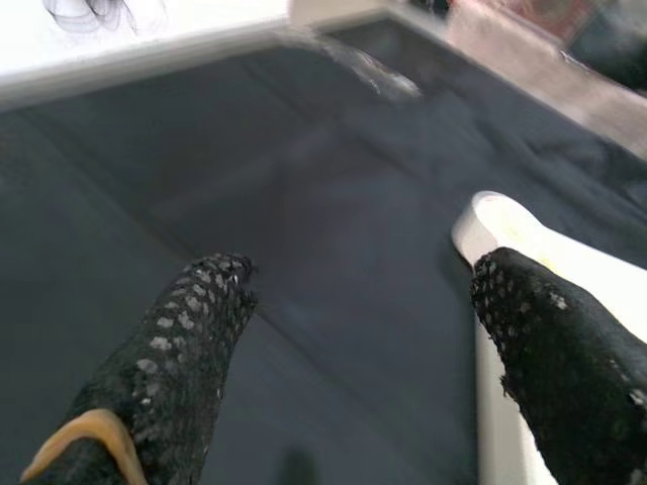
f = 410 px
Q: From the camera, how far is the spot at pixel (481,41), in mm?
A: 890 mm.
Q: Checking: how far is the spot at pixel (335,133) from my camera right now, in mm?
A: 385 mm.
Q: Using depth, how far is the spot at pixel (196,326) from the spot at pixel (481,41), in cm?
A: 100.0 cm.
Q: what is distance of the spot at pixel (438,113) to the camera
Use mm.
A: 472 mm.
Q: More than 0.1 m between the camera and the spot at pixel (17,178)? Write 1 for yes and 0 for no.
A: 1
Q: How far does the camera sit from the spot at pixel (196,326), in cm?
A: 7.0 cm.
